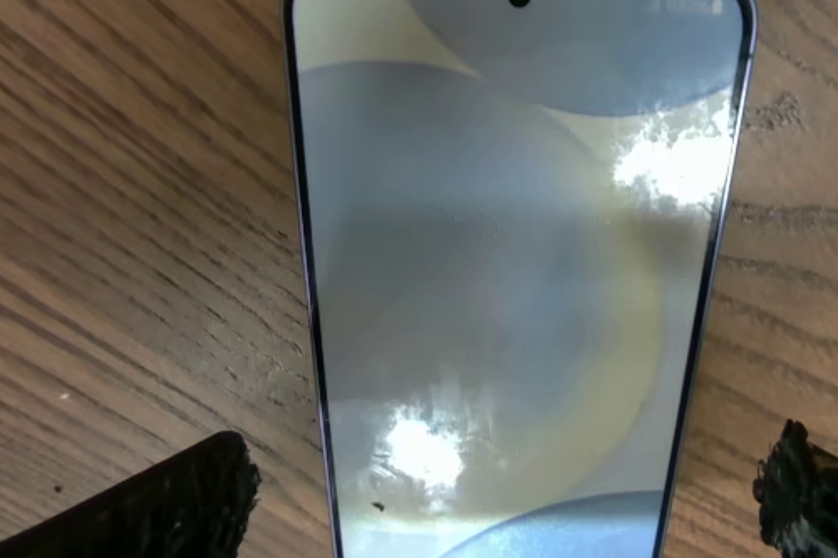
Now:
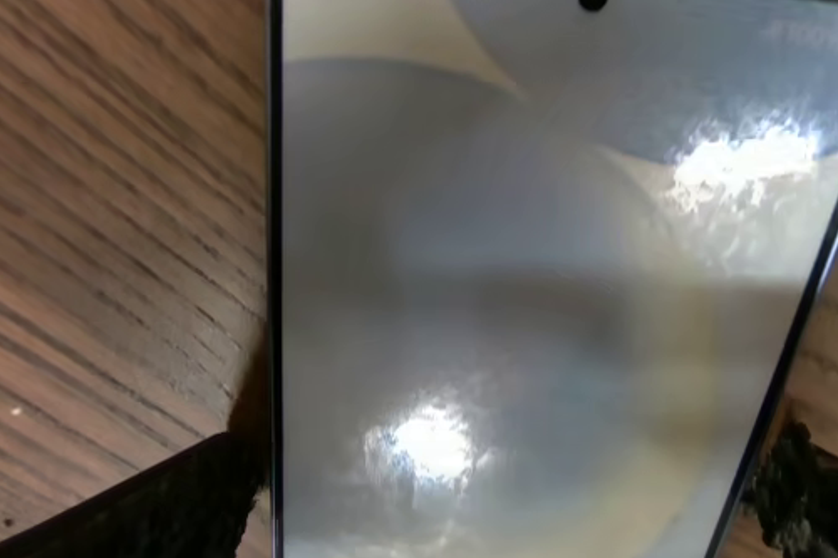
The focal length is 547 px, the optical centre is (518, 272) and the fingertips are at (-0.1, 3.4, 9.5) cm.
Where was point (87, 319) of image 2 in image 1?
[121, 320]
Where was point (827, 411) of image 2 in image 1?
[702, 370]
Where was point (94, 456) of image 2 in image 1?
[128, 431]
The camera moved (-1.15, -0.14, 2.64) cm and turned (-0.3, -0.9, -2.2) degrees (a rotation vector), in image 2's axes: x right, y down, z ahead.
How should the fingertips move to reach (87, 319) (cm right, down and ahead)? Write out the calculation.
Same point in image 1: (121, 320)
Lens distortion: small
With the camera's turn undone = (121, 320) rotated by (0.3, 0.9, 2.2) degrees = (133, 302)
Disparity in x = 133 - 87 = 46 px
Pixels from centre = 133 - 518 = -385 px
Depth = (focal length * move right - pixels from centre * move ahead) / disparity = (547 * (-1.15) - (-385) * 2.64) / 46 = (-629.05 - (-1016.4)) / 46 = 387.35 / 46 = 8.4 cm
Right of the camera = (x - centre x) * depth / focal length = (87 - 518) * 8.4 / 547 = -6.6 cm
Down from the camera = (y - centre y) * depth / focal length = (319 - 272) * 8.4 / 547 = 0.7 cm
From the fingertips = (right, down, depth) - fingertips = (-6.6, 0.7, 8.4) - (-0.1, 3.4, 9.5) = (-6.5, -2.7, -1.1) cm
Would closing now pinch that exact spot? no
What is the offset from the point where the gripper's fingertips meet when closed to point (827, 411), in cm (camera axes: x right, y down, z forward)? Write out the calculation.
Same point in image 1: (702, 370)
Lens distortion: small
With the camera's turn undone = (702, 370) rotated by (0.3, 0.9, 2.2) degrees = (708, 375)
Disparity in x = 708 - 827 = -119 px
Pixels from centre = 708 - 518 = 190 px
Depth = (focal length * move right - pixels from centre * move ahead) / disparity = (547 * (-1.15) - 190 * 2.64) / (-119) = (-629.05 - 501.6) / (-119) = -1130.65 / (-119) = 9.5 cm
Right of the camera = (x - centre x) * depth / focal length = (827 - 518) * 9.5 / 547 = 5.4 cm
Down from the camera = (y - centre y) * depth / focal length = (411 - 272) * 9.5 / 547 = 2.4 cm
From the fingertips = (right, down, depth) - fingertips = (5.4, 2.4, 9.5) - (-0.1, 3.4, 9.5) = (5.5, -1.0, 0.0) cm
Would closing now pinch that exact spot? no
